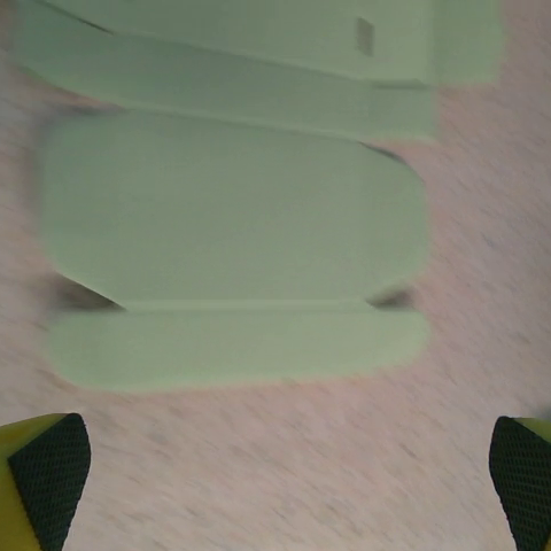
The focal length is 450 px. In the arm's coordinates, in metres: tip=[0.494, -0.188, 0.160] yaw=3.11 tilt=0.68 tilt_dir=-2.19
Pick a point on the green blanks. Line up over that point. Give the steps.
Green blanks: pixel (232, 212)
Spot straight below the gripper: (173, 363)
Gap right in the picture ≈ 0.029 m
Gap up in the picture ≈ 0.080 m
Picture right, in the arm's axes = (cos(yaw), sin(yaw)) = (cos(3.11), sin(3.11)) = (-1.000, 0.032)
Picture up, in the arm's axes = (-sin(yaw), cos(yaw)) = (-0.032, -1.000)
Move = gap right × picture right + gap up × picture up = 0.029 × (-1.000, 0.032) + 0.080 × (-0.032, -1.000) = (-0.032, -0.079) m
Goal = tip + move = (0.494, -0.188) + (-0.032, -0.079) = (0.462, -0.267) m
Distance to move = √((-0.032)² + (-0.079)²) = 0.085 m
Lined up before the move (within 0.02 m)? 0.085 ≥ 0.02, so no
